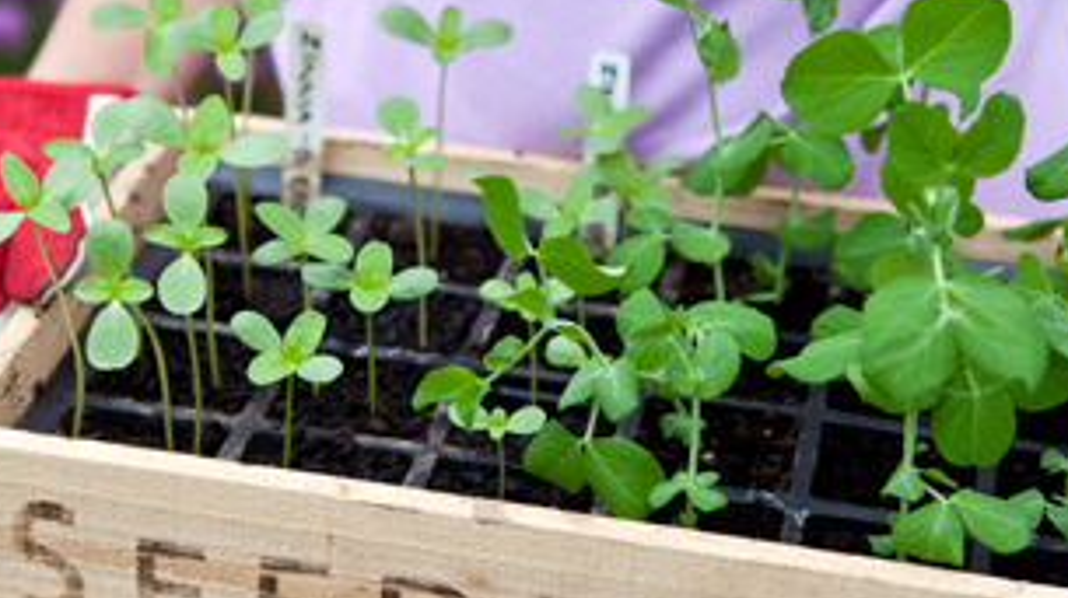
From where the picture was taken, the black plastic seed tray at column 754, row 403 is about 809 millimeters away.
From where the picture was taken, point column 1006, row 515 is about 719 millimeters away.
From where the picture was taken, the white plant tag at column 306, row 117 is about 867 millimeters away.
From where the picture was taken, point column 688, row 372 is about 731 millimeters away.
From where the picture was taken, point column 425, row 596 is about 728 millimeters away.
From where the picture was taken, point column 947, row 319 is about 683 millimeters away.
